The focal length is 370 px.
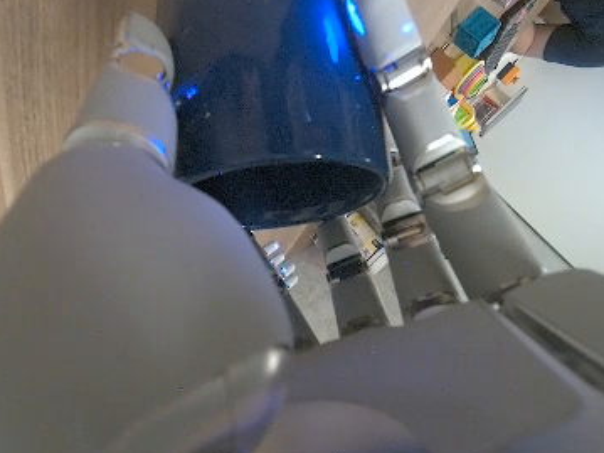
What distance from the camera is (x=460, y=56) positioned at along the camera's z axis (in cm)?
87.6

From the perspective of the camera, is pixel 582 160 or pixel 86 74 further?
pixel 582 160

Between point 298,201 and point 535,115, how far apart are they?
241.2 cm

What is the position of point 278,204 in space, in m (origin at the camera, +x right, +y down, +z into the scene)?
(-0.010, -0.008, 0.152)

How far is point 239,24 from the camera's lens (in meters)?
0.106

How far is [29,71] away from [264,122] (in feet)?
0.707

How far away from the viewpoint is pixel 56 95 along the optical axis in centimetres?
24.6

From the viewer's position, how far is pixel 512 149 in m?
2.276

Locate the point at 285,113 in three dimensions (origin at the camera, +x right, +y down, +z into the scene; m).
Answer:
(-0.005, -0.028, 0.100)

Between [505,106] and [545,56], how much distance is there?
0.619m

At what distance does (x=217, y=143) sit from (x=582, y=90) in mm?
2409

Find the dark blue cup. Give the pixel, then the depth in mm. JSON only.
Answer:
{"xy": [273, 71], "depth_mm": 102}

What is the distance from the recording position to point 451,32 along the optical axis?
799 mm

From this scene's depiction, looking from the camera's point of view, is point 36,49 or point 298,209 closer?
point 298,209

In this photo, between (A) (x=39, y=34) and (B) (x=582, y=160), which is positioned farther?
(B) (x=582, y=160)

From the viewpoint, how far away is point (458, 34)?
2.657 ft

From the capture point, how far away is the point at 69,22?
0.221 m

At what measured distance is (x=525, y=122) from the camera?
219.3 centimetres
